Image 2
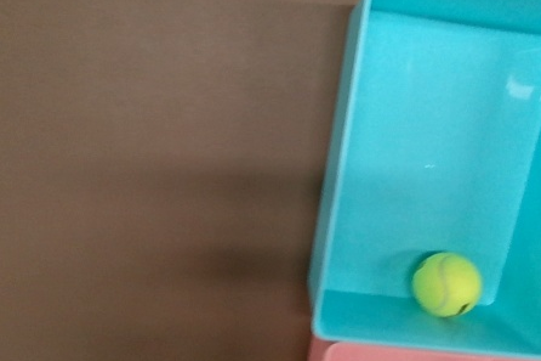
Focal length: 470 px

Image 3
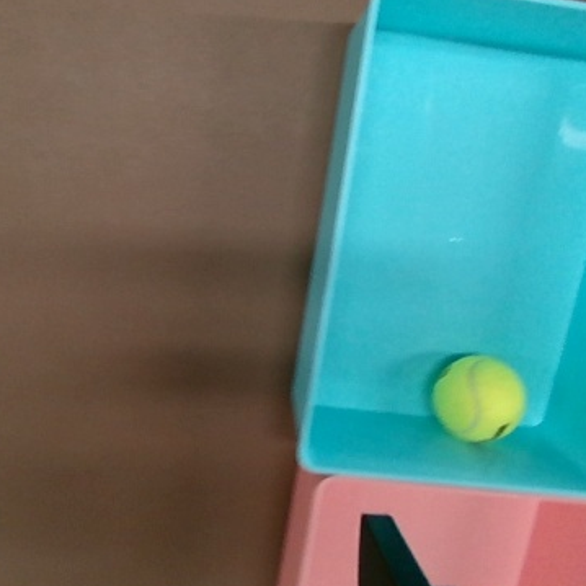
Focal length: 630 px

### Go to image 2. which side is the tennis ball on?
right

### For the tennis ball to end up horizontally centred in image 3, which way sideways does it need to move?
left

